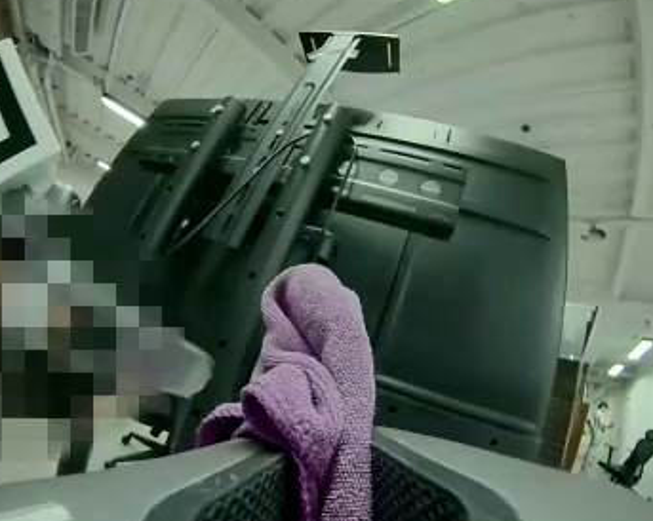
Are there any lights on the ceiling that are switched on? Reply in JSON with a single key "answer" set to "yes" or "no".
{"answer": "yes"}
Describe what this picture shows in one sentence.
A crumpled purple cloth is held up at the gripper in front of the back of a large dark panel on a metal mount, in a room with a high white ceiling, with a pixelated area on the left.
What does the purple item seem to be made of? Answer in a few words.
Soft terry or microfibre fabric
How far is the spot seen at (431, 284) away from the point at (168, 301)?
16.4 in
